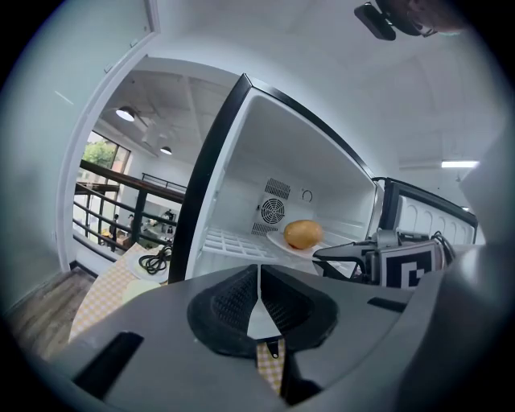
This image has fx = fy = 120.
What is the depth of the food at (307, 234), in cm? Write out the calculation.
Real size ≈ 8.4 cm
Edge pixels: (284, 234), (323, 234)
Size in pixels = 323 − 284 = 39 px
Distance = focal length × real size / size in pixels = 120 × 8.4 / 39 = 25.8 cm
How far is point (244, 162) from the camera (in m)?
0.343
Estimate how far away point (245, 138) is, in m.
0.248
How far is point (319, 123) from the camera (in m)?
0.174
